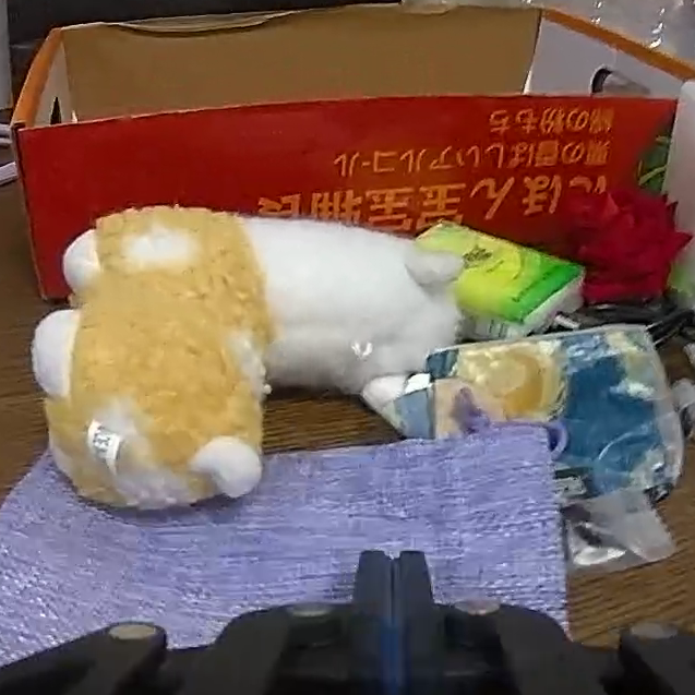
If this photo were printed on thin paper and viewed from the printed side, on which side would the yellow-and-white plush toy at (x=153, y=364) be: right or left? left
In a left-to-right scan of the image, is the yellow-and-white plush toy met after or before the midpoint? before
